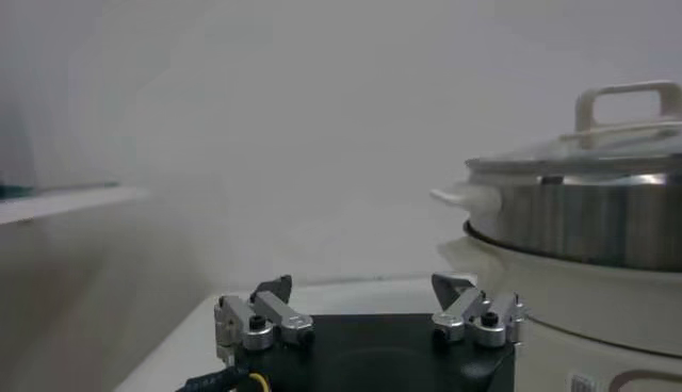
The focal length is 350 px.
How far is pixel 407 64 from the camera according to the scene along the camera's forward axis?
2.044 ft

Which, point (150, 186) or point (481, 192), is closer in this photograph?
point (481, 192)

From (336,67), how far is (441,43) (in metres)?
0.192

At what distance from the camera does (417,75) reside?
626 millimetres

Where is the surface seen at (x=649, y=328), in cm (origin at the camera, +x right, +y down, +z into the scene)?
(19.7, 8.3, 22.4)

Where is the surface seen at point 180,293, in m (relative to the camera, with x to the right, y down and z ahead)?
(-0.312, 0.179, 0.663)

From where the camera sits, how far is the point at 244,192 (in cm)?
64.7

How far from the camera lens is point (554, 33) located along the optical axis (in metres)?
0.618

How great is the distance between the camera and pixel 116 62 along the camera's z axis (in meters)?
0.618

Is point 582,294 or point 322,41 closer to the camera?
point 582,294

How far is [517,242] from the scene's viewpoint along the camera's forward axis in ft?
0.920

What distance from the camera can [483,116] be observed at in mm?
637

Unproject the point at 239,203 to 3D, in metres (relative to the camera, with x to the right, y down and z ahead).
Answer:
(-0.195, 0.009, 0.649)

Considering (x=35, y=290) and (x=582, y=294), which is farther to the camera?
(x=35, y=290)

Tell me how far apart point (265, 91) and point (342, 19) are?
184 mm

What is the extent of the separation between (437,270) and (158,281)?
20.89 inches

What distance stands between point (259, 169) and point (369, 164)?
0.661 feet

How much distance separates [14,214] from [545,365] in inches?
18.49

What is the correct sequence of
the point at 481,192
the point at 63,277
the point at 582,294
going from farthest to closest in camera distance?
the point at 63,277, the point at 481,192, the point at 582,294

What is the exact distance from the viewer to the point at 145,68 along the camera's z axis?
0.620 metres

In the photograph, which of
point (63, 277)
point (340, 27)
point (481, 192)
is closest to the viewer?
point (481, 192)

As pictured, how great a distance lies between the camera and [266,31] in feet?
2.015

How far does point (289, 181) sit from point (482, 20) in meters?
0.447
